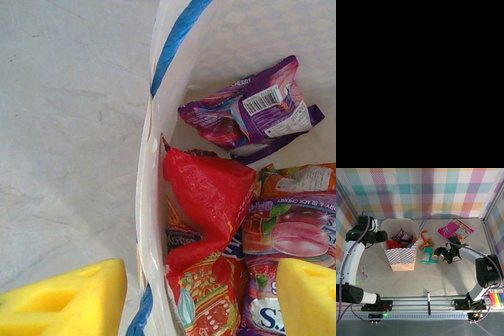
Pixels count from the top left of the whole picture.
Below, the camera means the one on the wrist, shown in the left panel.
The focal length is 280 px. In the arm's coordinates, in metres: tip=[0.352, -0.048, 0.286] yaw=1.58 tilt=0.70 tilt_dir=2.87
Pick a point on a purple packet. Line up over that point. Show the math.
Purple packet: pixel (252, 109)
Spot straight below the gripper: (152, 241)
Offset right in the image ≈ 0.083 m
Offset up in the image ≈ 0.126 m
Image right, in the arm's axes = (cos(yaw), sin(yaw)) = (cos(1.58), sin(1.58)) = (-0.009, 1.000)
Image up, in the arm's axes = (-sin(yaw), cos(yaw)) = (-1.000, -0.009)
Move = offset right · image right + offset up · image up = 0.083 · (-0.009, 1.000) + 0.126 · (-1.000, -0.009) = (-0.127, 0.082) m
Target = tip + move = (0.352, -0.048) + (-0.127, 0.082) = (0.225, 0.034) m
Length of the move = √((-0.127)² + 0.082²) = 0.151 m
Lined up before the move (within 0.02 m)? 0.151 ≥ 0.02, so no
